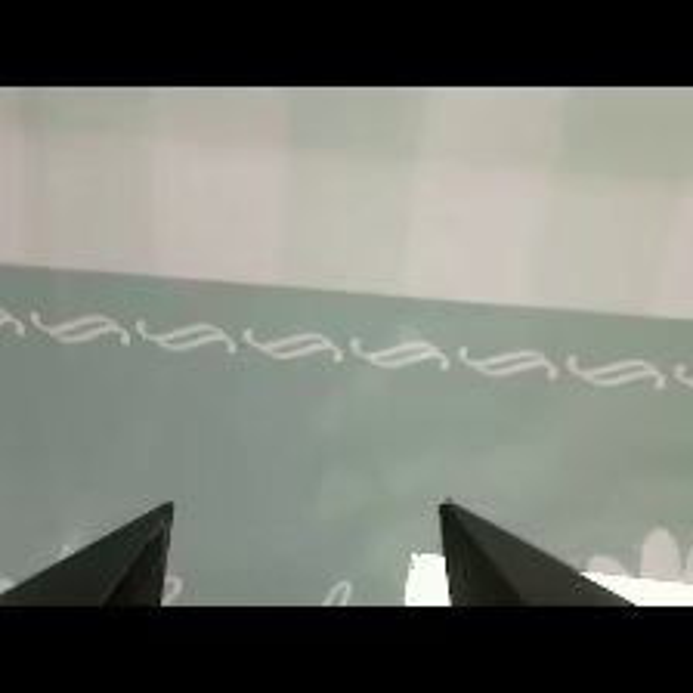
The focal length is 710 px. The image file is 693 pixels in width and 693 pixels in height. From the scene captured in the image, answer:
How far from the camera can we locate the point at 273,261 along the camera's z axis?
0.241 m

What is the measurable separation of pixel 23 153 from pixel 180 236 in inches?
2.20

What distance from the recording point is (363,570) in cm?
28.3

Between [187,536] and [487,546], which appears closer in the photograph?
[487,546]

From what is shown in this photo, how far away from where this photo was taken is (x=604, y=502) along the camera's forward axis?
0.887 feet

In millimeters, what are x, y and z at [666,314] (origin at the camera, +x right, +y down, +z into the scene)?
(125, -24, 244)

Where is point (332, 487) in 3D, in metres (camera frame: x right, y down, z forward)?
(0.012, 0.039, 0.270)

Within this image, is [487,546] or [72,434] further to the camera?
[72,434]

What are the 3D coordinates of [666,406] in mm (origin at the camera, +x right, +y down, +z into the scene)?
(132, 8, 256)

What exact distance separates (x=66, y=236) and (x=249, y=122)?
0.238 feet

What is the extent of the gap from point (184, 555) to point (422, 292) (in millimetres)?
139

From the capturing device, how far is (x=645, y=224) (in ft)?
0.764

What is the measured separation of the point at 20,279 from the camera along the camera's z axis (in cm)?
24.5

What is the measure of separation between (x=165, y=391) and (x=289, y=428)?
0.155 feet

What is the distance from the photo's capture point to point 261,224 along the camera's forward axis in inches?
9.30

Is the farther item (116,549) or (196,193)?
(196,193)

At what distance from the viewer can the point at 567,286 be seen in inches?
9.50

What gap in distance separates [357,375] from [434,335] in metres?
0.031

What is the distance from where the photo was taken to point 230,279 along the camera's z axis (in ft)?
0.798

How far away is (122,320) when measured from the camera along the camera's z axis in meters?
0.250

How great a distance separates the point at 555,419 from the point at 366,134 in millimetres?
122
